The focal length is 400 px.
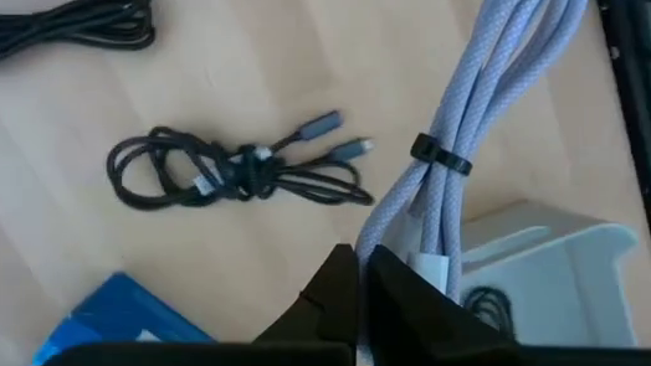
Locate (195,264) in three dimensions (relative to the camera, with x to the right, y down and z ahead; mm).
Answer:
(-108, 68, 331)

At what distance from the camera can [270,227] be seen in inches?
12.92

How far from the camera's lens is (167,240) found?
328 millimetres

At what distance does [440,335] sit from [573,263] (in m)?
0.330

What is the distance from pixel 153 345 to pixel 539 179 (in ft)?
1.150

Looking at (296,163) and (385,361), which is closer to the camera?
(385,361)

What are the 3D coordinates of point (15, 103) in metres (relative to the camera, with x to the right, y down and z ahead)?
(-0.239, -0.061, 0.308)

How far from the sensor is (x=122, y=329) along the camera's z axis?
292 mm

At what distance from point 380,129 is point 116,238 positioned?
0.232 meters

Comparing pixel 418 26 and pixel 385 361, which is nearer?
pixel 385 361

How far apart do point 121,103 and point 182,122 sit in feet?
0.159

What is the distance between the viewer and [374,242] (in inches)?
3.90

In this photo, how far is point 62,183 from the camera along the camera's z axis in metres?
0.318

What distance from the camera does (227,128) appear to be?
1.035 ft

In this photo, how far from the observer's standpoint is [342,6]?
0.304 m

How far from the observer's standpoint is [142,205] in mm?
310
